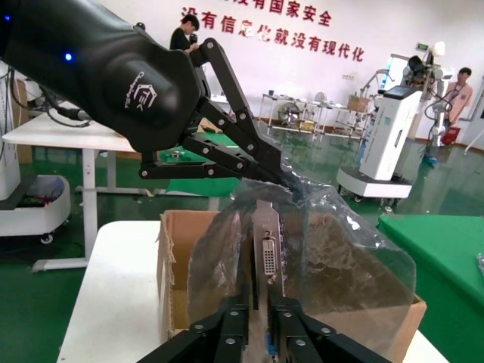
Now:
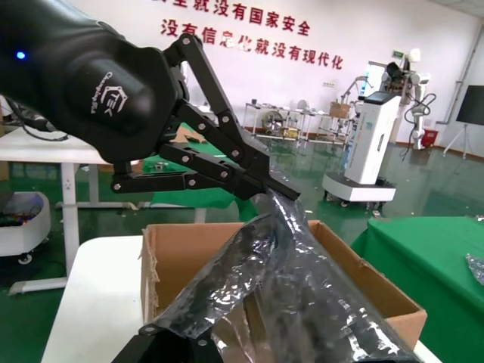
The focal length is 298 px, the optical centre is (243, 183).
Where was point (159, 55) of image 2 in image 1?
[186, 58]
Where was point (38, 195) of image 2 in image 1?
[59, 178]
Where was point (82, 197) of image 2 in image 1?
[100, 182]
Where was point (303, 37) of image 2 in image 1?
[324, 27]
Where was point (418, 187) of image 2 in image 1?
[435, 185]
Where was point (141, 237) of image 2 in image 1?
[158, 222]
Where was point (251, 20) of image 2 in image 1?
[271, 9]
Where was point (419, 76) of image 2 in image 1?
[442, 70]
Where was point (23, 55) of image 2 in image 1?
[70, 57]
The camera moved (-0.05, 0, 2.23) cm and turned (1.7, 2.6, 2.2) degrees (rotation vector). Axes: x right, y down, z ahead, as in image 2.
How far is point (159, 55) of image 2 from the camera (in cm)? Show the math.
In image 1: (186, 58)
Lens distortion: small
Without the rotation = (186, 58) rotated by (-1.7, -2.6, -2.2) degrees = (168, 70)
Disparity in y = 70 - 55 = 15 px
Pixels from centre = 70 - 183 = -113 px
Depth = (focal length * move down - pixels from centre * move ahead) / disparity = (298 * 0 - (-113) * 2.23) / 15 = (0 - (-251.99)) / 15 = 251.99 / 15 = 16.8 cm
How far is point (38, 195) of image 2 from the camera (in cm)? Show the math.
In image 1: (59, 178)
Lens distortion: small
Without the rotation = (59, 178) rotated by (-1.7, -2.6, -2.2) degrees = (40, 194)
Disparity in x = 40 - 38 = 2 px, too small to triangulate
Depth ≈ 182.4 cm
